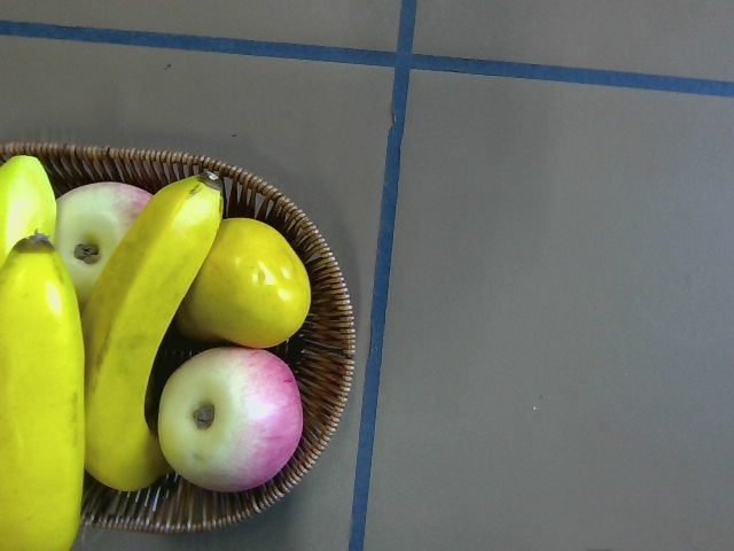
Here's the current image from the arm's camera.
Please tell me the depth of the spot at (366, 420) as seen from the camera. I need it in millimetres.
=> The spot at (366, 420) is at a depth of 365 mm.
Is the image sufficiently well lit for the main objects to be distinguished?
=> Yes, the lighting is adequate and the main objects are clearly distinguishable.
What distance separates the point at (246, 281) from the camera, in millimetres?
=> The distance between the lens and the point at (246, 281) is 282 mm.
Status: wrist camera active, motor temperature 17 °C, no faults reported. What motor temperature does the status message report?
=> 17 °C
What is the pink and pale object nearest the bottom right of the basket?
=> It appears to be an apple, possibly an artificial one.
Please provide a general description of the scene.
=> A brown wicker basket holding bananas, apples and other yellow fruit sits at the left of the view, partly cut off by the edge of the picture. The surface beneath it is plain grey-brown and is crossed by blue lines. The right side of the surface is largely empty.
